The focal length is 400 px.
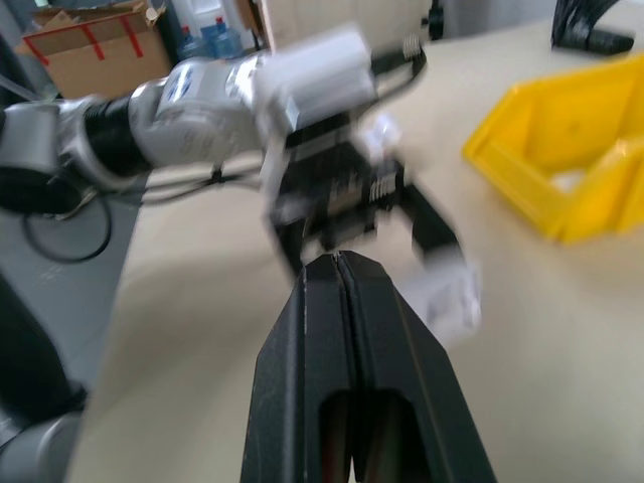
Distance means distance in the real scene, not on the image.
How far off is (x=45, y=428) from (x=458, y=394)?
16.36 inches

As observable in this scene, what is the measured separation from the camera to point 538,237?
289mm

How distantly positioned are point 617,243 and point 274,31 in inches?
35.70

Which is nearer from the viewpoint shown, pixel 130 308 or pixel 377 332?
pixel 377 332

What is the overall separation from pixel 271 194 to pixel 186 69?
0.117m

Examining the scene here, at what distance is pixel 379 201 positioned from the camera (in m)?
0.215

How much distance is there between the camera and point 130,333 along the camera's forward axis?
28.8cm

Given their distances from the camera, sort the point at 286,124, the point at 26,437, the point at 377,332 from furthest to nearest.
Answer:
the point at 26,437
the point at 286,124
the point at 377,332

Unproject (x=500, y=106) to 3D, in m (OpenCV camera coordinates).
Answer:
(0.148, -0.110, 0.320)

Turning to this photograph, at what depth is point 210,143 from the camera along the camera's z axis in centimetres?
26.0

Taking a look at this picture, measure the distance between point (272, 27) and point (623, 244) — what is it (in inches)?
35.79

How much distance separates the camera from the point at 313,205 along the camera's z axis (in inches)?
7.88

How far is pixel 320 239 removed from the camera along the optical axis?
0.731ft

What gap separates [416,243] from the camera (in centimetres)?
21.8

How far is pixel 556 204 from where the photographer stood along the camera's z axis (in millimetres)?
256

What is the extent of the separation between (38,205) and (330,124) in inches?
8.74

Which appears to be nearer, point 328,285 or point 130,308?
point 328,285

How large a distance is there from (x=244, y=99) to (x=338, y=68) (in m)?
0.091

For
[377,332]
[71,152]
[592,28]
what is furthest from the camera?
[592,28]

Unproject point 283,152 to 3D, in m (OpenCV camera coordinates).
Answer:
(-0.018, -0.046, 0.204)

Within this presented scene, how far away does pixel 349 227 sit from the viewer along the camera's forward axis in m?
0.220

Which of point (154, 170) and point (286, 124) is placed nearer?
point (286, 124)

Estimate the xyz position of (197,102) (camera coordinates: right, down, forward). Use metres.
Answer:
(-0.076, -0.087, 0.246)
